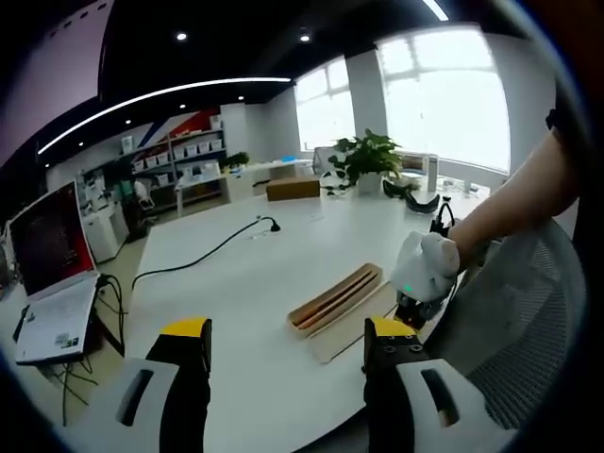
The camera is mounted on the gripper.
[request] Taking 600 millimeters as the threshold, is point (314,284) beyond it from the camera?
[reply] no
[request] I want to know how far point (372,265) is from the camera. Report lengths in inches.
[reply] It's roughly 17.2 inches from the lens.
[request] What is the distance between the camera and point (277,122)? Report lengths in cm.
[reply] Looks like 513.2 centimeters.
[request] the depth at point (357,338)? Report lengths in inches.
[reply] Maybe 11.4 inches.
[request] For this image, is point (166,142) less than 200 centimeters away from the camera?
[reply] no
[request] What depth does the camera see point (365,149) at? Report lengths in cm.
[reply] Somewhere near 100.9 centimeters.
